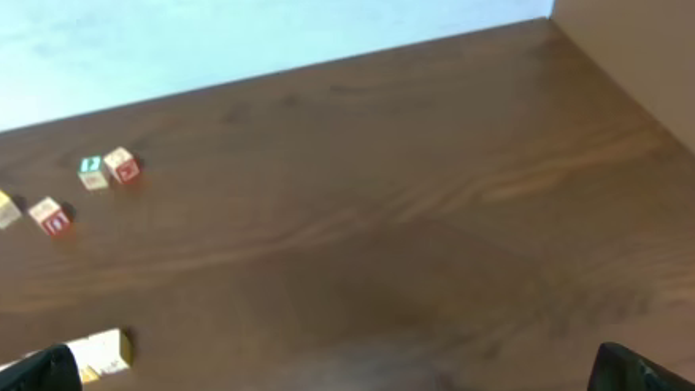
Measured from the camera, the surface at [229, 275] is 56 centimeters away.
The camera's distance to the surface at [405, 250] comes out to 57 centimeters.
Measured in 3D, the distance from the surface at [514, 110] to the surface at [13, 269] is 67 centimeters.
The estimated depth of the surface at [514, 110] from the camera is 72 centimeters.
The image puts the surface at [13, 269] at a depth of 58 centimeters.
For the surface at [283, 86] versus the surface at [513, 339], the deeper object is the surface at [283, 86].
The distance of the surface at [513, 339] from the surface at [405, 250] is about 14 centimeters.
